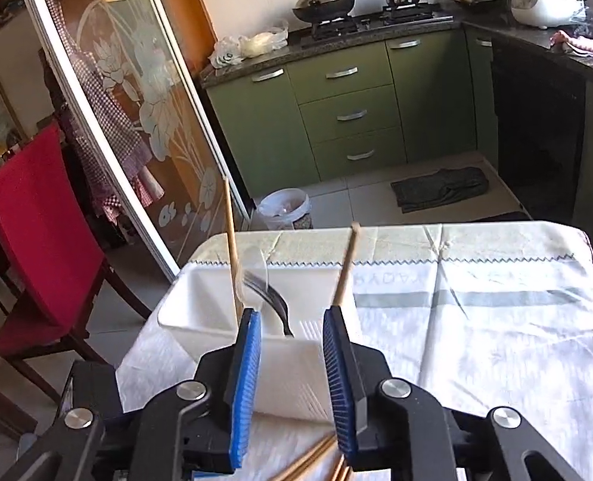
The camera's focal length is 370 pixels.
Prompt: Using depth, how far is the spot at column 12, row 352 from the spot at column 10, row 54 in cm? Return JSON.
Response: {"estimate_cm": 232.2}

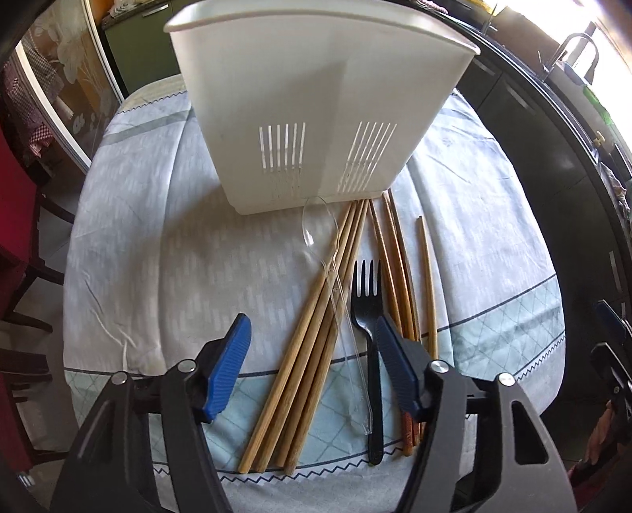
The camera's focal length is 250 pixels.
Prompt: Using depth, how far is the spot at column 389, row 232 from the spot at column 302, row 128 in cm? Return JSON.
Response: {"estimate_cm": 12.3}

